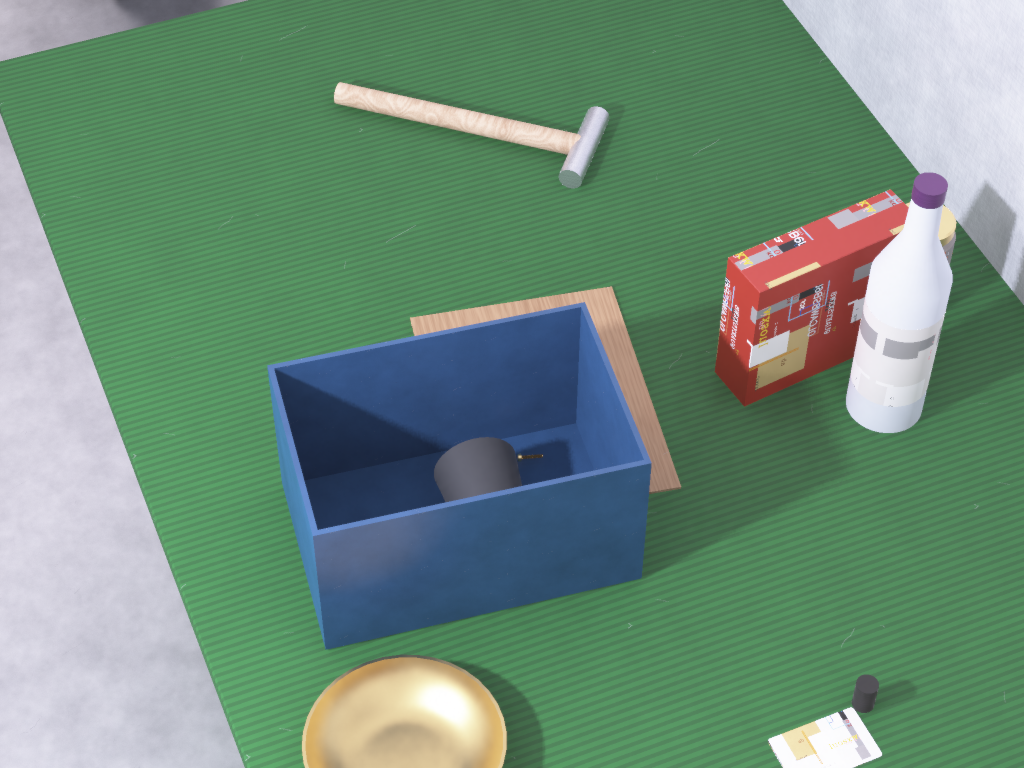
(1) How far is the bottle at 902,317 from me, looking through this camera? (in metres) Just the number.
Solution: 1.92
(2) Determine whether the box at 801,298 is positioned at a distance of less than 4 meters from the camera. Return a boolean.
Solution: true
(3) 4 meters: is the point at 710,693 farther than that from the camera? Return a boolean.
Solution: false
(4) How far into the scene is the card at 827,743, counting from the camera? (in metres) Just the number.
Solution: 1.81
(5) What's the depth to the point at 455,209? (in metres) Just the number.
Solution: 2.25
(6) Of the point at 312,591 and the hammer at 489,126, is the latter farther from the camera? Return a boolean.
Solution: true
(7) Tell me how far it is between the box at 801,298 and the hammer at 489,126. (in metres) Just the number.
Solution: 0.49
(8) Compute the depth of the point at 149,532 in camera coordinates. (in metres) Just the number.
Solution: 2.76
